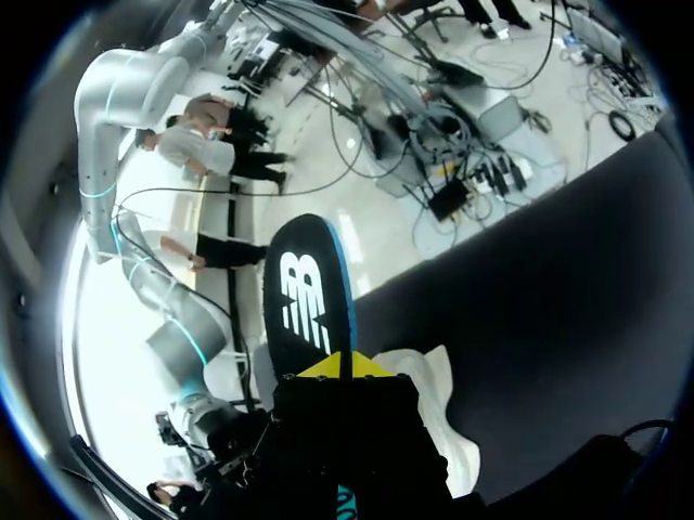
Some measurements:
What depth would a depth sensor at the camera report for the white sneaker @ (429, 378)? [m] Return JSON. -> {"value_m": 0.23}
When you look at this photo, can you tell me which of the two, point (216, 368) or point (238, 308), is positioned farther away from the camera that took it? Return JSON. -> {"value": "point (238, 308)"}
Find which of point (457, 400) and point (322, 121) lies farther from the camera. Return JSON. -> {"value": "point (322, 121)"}
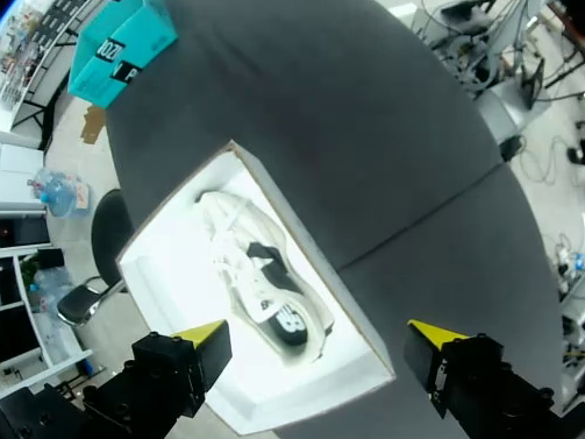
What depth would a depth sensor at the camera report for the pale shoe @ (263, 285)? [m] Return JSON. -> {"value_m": 0.30}
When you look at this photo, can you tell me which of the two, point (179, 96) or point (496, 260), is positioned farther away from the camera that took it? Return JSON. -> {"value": "point (179, 96)"}
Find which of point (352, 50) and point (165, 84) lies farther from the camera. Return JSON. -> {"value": "point (165, 84)"}
